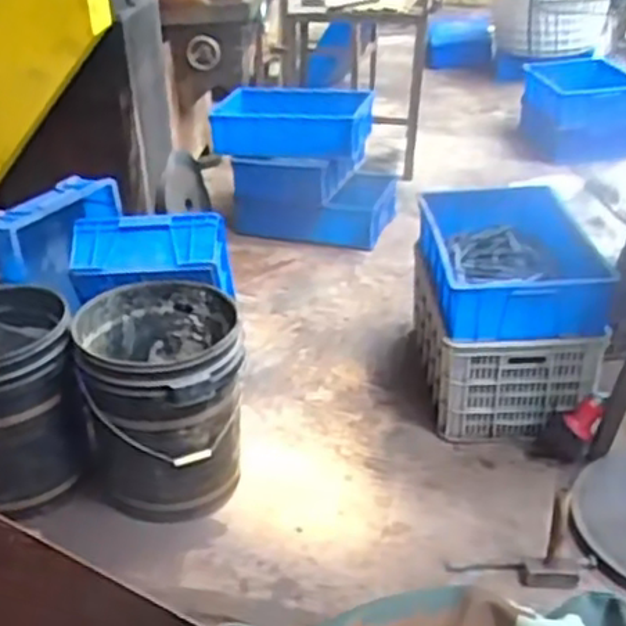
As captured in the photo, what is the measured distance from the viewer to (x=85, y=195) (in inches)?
86.45

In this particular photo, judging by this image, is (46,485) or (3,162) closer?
(46,485)

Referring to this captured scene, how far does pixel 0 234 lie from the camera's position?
2.11 metres

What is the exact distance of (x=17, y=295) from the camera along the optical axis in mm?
1969

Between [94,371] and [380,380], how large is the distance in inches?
37.27

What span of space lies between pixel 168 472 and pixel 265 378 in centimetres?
63.5

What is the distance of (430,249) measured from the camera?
2.30m

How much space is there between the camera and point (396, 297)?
2.86 meters

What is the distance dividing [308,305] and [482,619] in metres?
2.45

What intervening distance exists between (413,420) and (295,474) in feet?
1.18

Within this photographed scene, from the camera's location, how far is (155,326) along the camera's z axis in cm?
198.7

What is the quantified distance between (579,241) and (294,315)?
0.89 meters

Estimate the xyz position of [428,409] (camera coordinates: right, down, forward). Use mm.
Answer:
(297, 251, 2233)

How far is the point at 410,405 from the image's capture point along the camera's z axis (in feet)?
7.38

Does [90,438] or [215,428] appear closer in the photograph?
[215,428]

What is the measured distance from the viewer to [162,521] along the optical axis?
6.086 ft

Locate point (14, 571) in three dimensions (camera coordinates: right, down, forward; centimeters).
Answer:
(-18.5, 16.0, 50.7)

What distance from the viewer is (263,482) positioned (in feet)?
6.46

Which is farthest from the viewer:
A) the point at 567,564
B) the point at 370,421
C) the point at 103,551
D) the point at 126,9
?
the point at 126,9

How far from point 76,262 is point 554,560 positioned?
120.1 cm

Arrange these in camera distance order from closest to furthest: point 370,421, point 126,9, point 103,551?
point 103,551 < point 370,421 < point 126,9

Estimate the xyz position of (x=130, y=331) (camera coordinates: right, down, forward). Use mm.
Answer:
(-437, 45, 1982)

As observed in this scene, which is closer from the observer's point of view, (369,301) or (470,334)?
(470,334)
